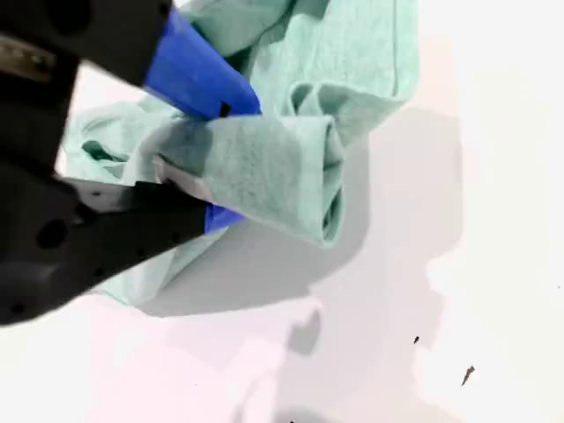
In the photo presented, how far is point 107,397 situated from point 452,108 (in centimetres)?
27.9

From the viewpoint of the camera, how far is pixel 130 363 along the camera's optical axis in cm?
23.4

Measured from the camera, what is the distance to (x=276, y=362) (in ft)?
0.556

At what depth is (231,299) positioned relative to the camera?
0.634ft

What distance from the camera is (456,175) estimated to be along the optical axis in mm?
154

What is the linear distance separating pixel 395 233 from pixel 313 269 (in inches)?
1.68

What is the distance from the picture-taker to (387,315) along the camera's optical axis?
15.4 cm

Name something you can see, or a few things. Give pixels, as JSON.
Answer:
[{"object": "tshirt", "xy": [352, 53]}]

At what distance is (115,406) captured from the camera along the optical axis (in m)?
0.232

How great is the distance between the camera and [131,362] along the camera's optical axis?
9.21 inches

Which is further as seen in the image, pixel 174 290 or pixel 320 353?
pixel 174 290

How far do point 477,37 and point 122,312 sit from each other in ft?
0.904

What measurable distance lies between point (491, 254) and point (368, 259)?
50 millimetres

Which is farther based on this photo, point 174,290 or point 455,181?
point 174,290

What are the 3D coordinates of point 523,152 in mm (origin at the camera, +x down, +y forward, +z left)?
(-27, 144, -100)

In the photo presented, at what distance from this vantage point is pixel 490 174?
14.8 cm

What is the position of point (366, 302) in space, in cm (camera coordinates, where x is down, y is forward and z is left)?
(4.0, 15.8, -3.7)
